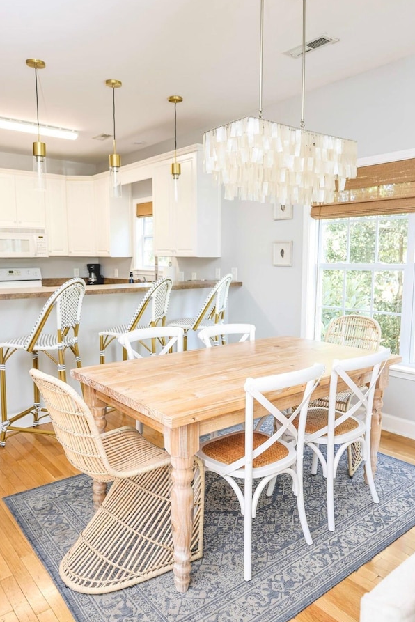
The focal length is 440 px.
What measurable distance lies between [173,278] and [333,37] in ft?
8.75

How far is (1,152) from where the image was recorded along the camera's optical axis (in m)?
5.76

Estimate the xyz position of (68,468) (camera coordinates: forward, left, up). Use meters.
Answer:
(2.88, 0.90, -1.02)

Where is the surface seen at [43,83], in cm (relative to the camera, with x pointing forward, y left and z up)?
(356, 131, 181)

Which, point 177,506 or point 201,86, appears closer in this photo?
point 177,506

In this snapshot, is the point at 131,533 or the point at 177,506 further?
the point at 131,533

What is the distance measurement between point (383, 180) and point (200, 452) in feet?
8.14

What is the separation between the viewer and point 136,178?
5.34 meters

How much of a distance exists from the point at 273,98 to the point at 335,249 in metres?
1.49

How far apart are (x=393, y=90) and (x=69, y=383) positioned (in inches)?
136

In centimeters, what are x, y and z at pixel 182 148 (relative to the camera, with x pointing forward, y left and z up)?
(458, 25, 167)

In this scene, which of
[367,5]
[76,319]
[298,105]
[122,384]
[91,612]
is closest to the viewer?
[91,612]

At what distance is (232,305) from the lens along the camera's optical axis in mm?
4866

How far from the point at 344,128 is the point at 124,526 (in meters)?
3.27

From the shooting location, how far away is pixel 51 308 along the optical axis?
3050mm

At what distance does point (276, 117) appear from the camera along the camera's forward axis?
4151mm

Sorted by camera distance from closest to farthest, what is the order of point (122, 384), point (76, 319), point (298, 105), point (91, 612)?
1. point (91, 612)
2. point (122, 384)
3. point (76, 319)
4. point (298, 105)

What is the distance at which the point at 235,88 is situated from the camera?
3.71 meters

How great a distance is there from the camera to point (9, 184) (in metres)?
5.60

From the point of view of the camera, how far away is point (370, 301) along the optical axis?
3625 millimetres

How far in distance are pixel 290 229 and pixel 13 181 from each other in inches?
144

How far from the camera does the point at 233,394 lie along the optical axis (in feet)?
6.20

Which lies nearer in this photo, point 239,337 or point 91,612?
point 91,612
